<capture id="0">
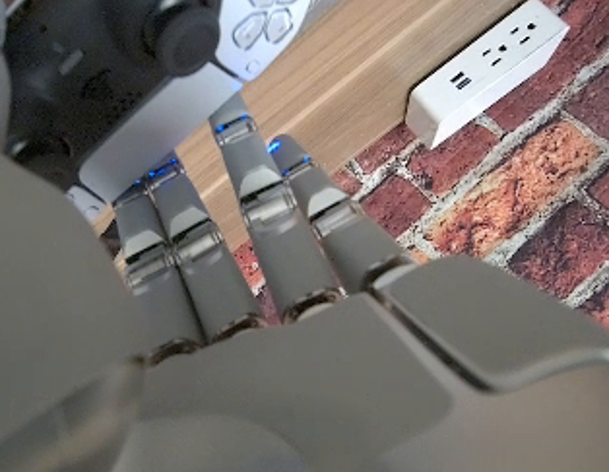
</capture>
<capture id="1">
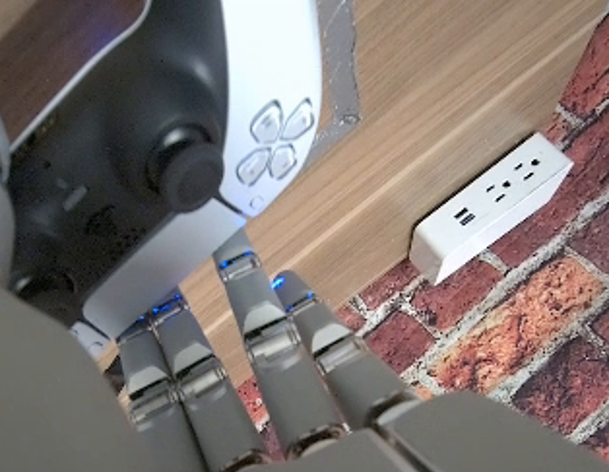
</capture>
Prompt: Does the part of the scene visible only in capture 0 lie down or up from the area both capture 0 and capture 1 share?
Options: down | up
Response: down

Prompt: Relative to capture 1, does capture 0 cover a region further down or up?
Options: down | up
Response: down

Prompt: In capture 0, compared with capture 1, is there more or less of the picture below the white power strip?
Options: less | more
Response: more

